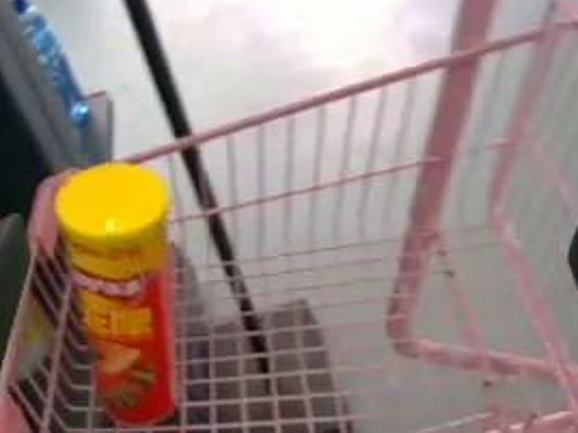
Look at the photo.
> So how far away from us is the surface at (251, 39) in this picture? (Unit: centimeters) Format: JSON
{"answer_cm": 218.3}
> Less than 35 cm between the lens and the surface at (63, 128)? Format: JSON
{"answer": false}
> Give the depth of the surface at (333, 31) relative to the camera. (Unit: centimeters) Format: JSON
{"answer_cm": 213.1}
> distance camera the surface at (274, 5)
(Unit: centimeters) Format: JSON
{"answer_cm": 228.7}
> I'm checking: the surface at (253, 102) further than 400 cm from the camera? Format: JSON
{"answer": false}
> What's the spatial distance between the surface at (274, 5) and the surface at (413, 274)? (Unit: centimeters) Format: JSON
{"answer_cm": 169.7}
